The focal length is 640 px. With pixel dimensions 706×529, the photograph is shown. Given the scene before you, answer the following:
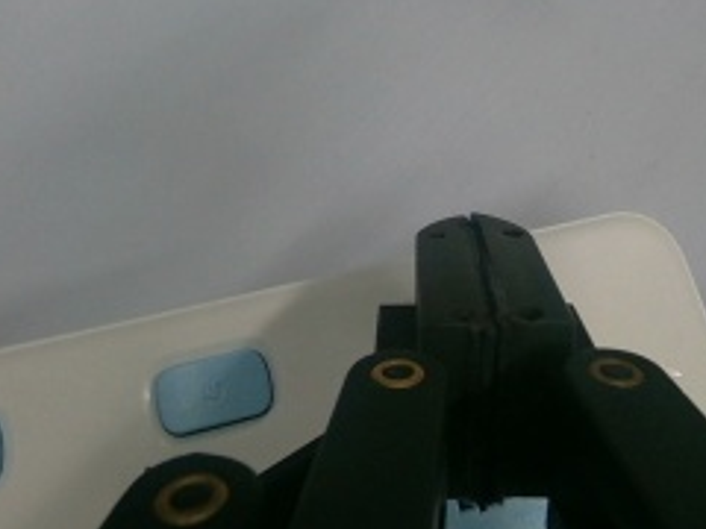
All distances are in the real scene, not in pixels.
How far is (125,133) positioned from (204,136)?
0.060ft

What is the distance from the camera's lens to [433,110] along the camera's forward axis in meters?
0.159

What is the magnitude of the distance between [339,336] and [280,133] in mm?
63

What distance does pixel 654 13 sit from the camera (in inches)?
6.73

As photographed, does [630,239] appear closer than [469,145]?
Yes

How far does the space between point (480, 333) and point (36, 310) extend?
0.345ft

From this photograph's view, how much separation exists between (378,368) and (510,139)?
0.102m

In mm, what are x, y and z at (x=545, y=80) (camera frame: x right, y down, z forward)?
(51, -49, 163)

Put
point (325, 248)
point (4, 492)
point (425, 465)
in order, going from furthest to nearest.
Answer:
point (325, 248) > point (4, 492) > point (425, 465)

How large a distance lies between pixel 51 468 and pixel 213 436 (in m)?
0.025

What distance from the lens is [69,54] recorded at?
0.158m

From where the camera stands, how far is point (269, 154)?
154 mm

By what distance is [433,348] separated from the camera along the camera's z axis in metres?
0.078

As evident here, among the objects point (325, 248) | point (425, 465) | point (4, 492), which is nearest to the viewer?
point (425, 465)

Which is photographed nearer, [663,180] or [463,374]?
[463,374]

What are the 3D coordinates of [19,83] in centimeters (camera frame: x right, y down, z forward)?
(-7.8, -4.3, 15.5)

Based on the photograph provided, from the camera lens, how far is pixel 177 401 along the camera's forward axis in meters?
0.108

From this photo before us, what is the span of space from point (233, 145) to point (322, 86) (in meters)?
0.027

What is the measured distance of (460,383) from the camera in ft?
0.258

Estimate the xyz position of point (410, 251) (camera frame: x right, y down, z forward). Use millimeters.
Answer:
(14, -3, 149)

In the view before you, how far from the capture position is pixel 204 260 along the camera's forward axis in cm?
14.6

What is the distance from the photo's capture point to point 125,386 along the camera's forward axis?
10.9 centimetres

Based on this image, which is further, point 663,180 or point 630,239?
point 663,180
